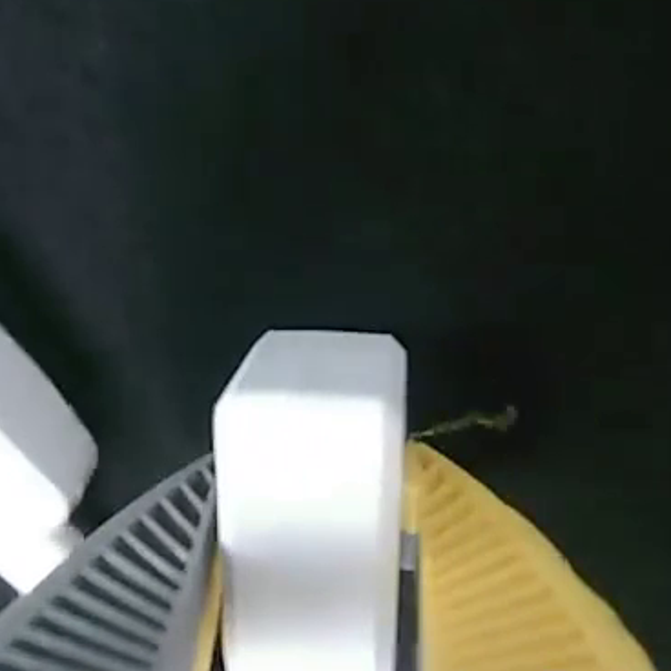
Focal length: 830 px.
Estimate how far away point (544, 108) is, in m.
0.103
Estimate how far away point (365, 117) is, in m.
0.105
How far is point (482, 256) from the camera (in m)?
0.109
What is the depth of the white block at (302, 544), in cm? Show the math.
Physical size ≈ 2.2 cm
Edge pixels: (220, 542), (397, 548)
Size in pixels = √((397 - 220)² + (548 - 542)²) = 177 px
Depth = focal length × physical size / size in pixels = 830 × 2.2 / 177 = 10.3 cm
